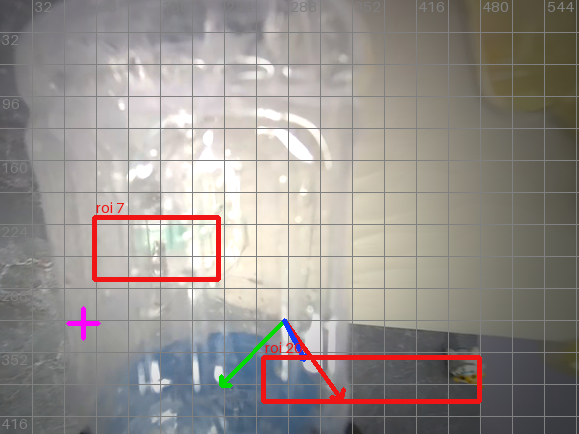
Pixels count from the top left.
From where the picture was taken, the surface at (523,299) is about 0.206 meters away.
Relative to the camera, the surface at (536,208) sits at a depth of 0.175 meters.
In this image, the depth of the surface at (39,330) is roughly 0.245 meters.
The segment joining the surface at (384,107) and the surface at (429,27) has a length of 0.034 meters.
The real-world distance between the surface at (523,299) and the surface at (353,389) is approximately 0.330 meters.
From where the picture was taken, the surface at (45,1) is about 0.281 meters away.
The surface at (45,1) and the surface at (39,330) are 0.227 meters apart.
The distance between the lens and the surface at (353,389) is 0.497 meters.
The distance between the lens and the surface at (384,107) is 0.201 meters.
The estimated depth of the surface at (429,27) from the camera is 0.186 meters.
